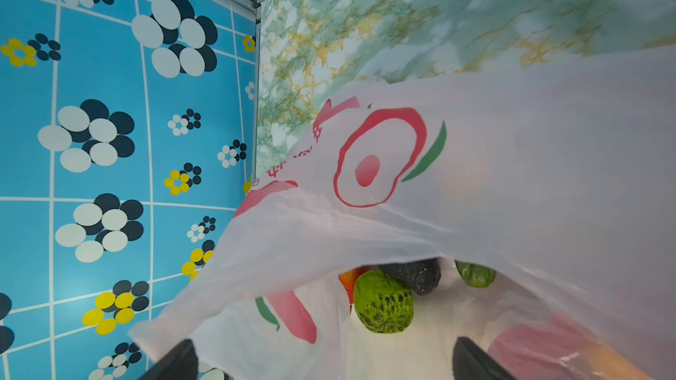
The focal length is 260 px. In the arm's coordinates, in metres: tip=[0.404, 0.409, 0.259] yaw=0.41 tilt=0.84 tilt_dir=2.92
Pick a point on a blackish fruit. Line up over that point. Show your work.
Blackish fruit: at (412, 276)
Spot straight below the gripper: (464, 263)
Error right in the image ≈ -0.048 m
Error up in the image ≈ -0.020 m
Image right, in the arm's axes = (cos(yaw), sin(yaw)) = (cos(0.41), sin(0.41)) = (0.917, 0.399)
Image up, in the arm's axes = (-sin(yaw), cos(yaw)) = (-0.399, 0.917)
Move = error right * image right + error up * image up = -0.048 * (0.917, 0.399) + (-0.020) * (-0.399, 0.917) = (-0.036, -0.037) m
Goal = tip + move = (0.404, 0.409) + (-0.036, -0.037) = (0.368, 0.372) m
Distance to move = sqrt((-0.036)^2 + (-0.037)^2) = 0.052 m
Lined up before moving (within 0.02 m)? 0.052 >= 0.02, so no
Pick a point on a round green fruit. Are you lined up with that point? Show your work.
Round green fruit: at (384, 305)
Spot straight below the gripper: (464, 263)
Error right in the image ≈ -0.070 m
Error up in the image ≈ -0.049 m
Image right, in the arm's axes = (cos(yaw), sin(yaw)) = (cos(0.41), sin(0.41)) = (0.917, 0.399)
Image up, in the arm's axes = (-sin(yaw), cos(yaw)) = (-0.399, 0.917)
Move = error right * image right + error up * image up = -0.070 * (0.917, 0.399) + (-0.049) * (-0.399, 0.917) = (-0.045, -0.073) m
Goal = tip + move = (0.404, 0.409) + (-0.045, -0.073) = (0.359, 0.336) m
Distance to move = sqrt((-0.045)^2 + (-0.073)^2) = 0.086 m
Lined up (within 0.02 m)? 0.086 >= 0.02, so no
